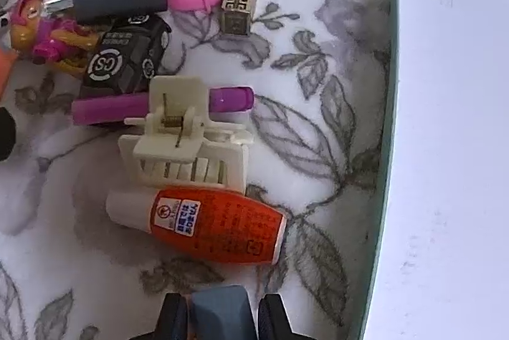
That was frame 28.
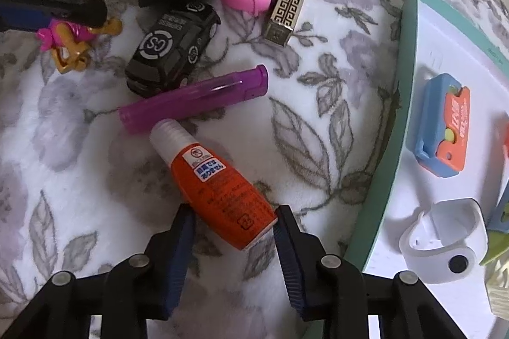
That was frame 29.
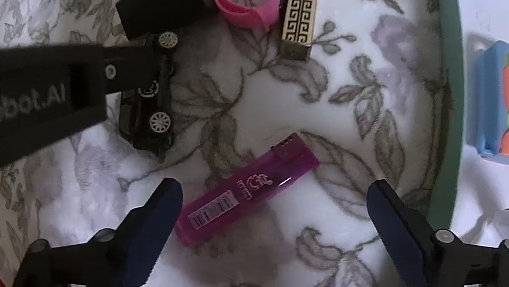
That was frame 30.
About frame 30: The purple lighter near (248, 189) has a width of 0.019 m.
